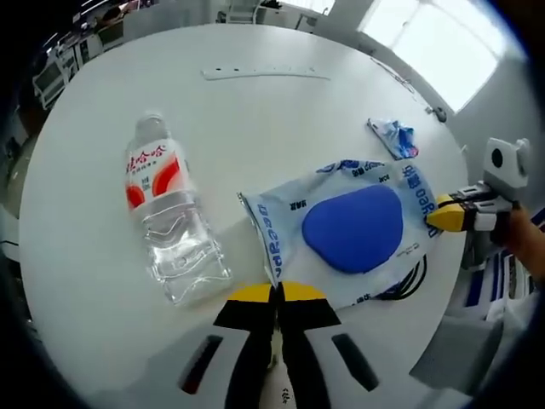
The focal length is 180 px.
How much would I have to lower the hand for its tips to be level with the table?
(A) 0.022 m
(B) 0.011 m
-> (A) 0.022 m
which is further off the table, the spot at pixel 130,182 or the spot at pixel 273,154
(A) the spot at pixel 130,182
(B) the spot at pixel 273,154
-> (A) the spot at pixel 130,182
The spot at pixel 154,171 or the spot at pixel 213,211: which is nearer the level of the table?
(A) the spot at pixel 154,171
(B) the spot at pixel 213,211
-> (B) the spot at pixel 213,211
